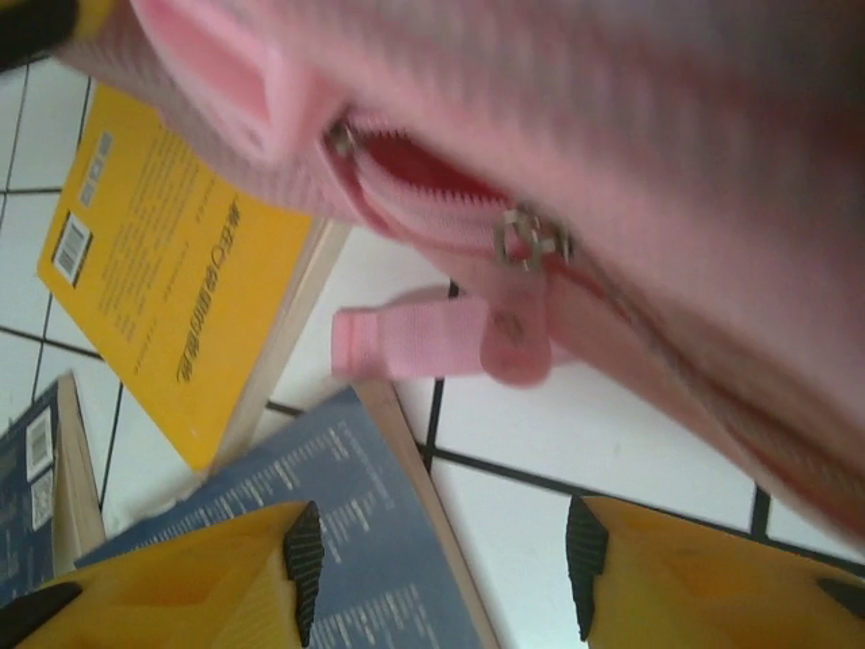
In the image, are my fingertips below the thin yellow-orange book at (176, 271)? Yes.
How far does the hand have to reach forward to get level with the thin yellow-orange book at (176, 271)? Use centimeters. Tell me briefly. The approach-axis offset between the TCP and the thin yellow-orange book at (176, 271) is 16.8 centimeters.
